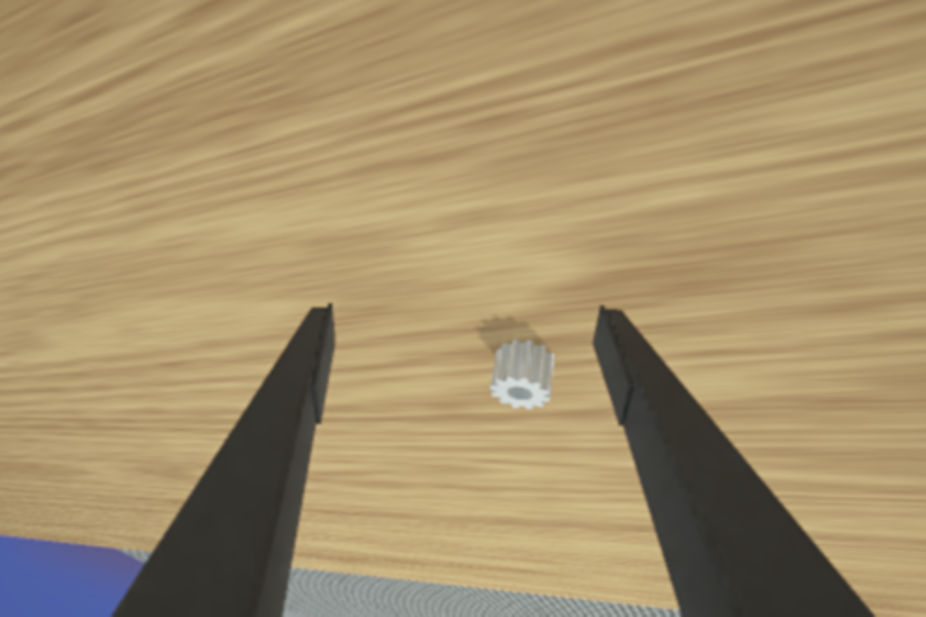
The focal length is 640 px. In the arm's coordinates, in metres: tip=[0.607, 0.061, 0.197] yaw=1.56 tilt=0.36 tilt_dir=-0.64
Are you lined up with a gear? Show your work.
Gear: pixel (522, 371)
Going straight down, the gripper lands at: (518, 85)
Error right in the image ≈ 0.023 m
Error up in the image ≈ -0.146 m
Image right, in the arm's axes = (cos(yaw), sin(yaw)) = (cos(1.56), sin(1.56)) = (0.011, 1.000)
Image up, in the arm's axes = (-sin(yaw), cos(yaw)) = (-1.000, 0.011)
Move = error right · image right + error up · image up = 0.023 · (0.011, 1.000) + (-0.146) · (-1.000, 0.011) = (0.146, 0.021) m
New position = tip + move = (0.607, 0.061) + (0.146, 0.021) = (0.753, 0.082) m
Distance to move = √(0.146² + 0.021²) = 0.148 m
Lined up (within 0.02 m)? 0.148 ≥ 0.02, so no
